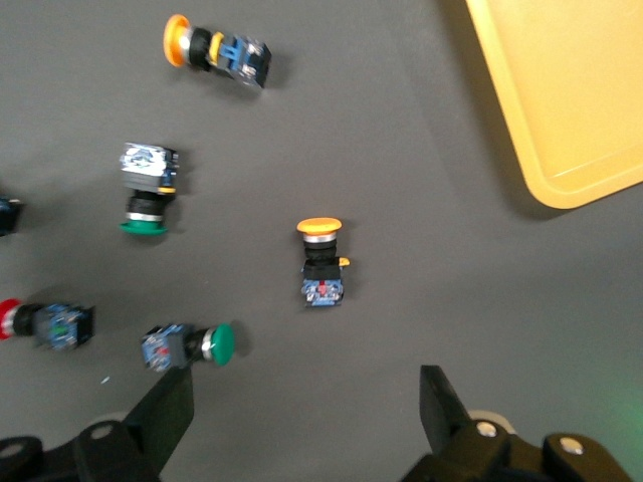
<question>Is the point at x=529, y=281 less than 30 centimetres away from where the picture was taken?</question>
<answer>no</answer>
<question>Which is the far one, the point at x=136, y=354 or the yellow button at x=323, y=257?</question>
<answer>the point at x=136, y=354</answer>
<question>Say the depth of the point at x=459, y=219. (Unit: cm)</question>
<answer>36.0 centimetres</answer>
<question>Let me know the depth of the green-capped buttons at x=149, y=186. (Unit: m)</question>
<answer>0.332 metres</answer>
